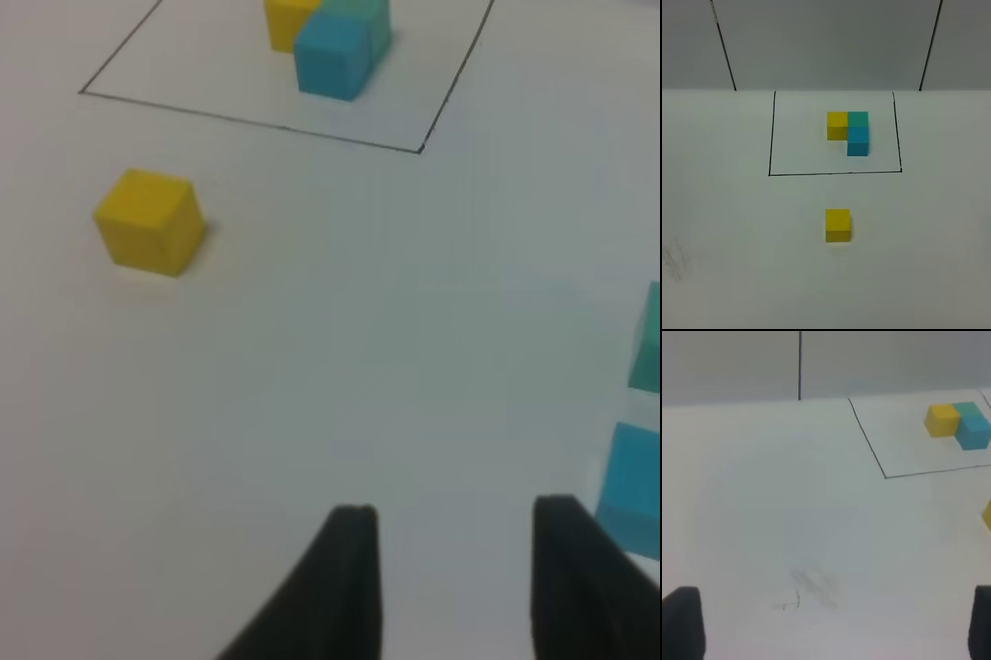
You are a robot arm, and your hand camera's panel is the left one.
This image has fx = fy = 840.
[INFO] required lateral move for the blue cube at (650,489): right
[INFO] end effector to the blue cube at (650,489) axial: 184 mm
